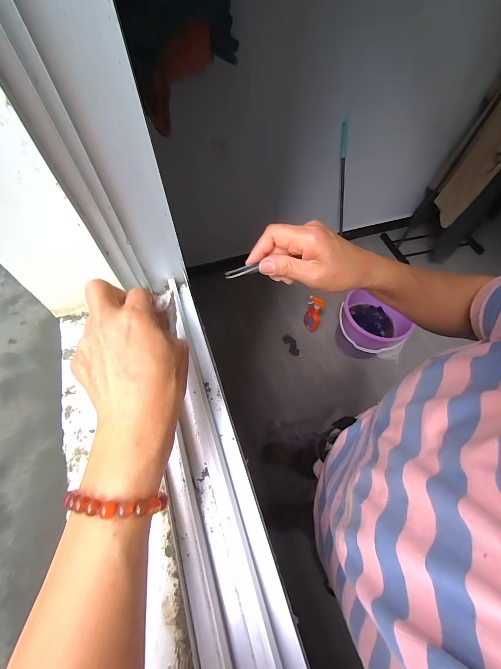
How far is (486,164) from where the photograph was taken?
1.287 m

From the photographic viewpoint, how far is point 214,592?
19.8 centimetres

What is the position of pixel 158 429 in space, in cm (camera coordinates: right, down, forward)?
(-5.6, 5.8, 15.5)

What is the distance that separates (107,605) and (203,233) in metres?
1.401

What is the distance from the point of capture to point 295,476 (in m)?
1.061

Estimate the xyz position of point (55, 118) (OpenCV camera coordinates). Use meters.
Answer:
(-0.134, -0.148, 0.175)

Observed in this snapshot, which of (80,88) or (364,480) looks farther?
(364,480)

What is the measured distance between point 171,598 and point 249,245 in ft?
4.983

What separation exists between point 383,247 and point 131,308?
6.970 feet

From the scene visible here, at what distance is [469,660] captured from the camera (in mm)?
109

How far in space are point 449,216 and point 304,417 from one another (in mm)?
1442

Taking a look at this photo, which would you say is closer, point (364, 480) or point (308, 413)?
point (364, 480)

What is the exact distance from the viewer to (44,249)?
0.801 ft

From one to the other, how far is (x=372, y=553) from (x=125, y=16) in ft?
2.794

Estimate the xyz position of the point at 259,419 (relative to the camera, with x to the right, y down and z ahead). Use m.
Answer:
(0.045, 0.412, 1.229)

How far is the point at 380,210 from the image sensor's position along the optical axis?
1.726 meters

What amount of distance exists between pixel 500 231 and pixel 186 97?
2241 mm

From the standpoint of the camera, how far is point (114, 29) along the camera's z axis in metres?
0.148

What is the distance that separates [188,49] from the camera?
0.557 meters

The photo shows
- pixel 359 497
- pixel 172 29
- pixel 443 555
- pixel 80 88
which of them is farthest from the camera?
pixel 172 29

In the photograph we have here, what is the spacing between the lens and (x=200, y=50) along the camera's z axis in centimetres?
56.6

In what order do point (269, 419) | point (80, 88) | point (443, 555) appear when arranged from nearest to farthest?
point (443, 555) → point (80, 88) → point (269, 419)
